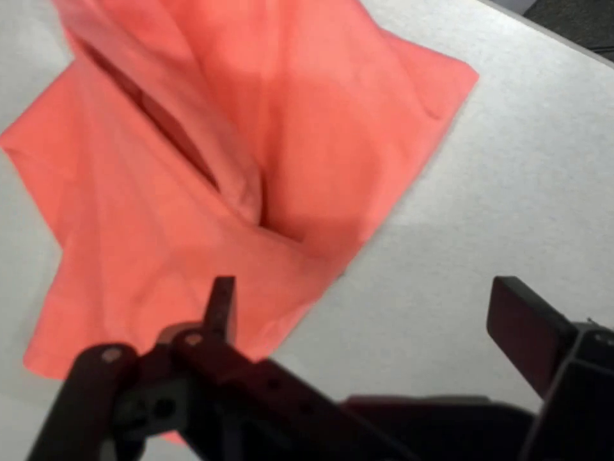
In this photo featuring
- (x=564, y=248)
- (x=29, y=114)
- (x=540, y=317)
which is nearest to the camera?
(x=540, y=317)

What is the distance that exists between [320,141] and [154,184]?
0.318 feet

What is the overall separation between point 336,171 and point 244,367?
0.550 ft

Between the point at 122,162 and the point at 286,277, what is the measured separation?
116 millimetres

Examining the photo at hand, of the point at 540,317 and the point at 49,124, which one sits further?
the point at 49,124

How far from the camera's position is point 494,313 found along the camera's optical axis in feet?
0.53

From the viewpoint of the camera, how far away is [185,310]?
11.74 inches

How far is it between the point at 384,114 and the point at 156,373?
0.559ft

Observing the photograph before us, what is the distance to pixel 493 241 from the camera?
0.28 m

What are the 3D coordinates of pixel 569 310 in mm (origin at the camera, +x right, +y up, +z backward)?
(158, -49, -298)

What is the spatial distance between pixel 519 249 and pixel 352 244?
0.10 metres

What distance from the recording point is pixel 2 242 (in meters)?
0.30

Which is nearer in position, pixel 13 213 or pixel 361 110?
pixel 361 110

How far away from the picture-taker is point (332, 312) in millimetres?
305

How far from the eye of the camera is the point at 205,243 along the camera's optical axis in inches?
10.76

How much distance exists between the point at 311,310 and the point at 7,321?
22.1 cm

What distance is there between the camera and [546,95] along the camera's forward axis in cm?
25.2

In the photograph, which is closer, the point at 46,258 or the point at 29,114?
the point at 29,114

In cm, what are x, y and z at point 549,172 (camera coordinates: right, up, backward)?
(13.1, 3.1, -26.7)

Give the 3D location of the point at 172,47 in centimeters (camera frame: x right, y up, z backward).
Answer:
(-6.8, 9.2, -23.1)

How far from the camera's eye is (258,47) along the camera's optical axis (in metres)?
0.23

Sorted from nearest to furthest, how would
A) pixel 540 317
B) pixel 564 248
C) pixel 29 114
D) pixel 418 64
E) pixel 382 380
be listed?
pixel 540 317
pixel 418 64
pixel 29 114
pixel 564 248
pixel 382 380

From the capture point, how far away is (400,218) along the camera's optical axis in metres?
0.28
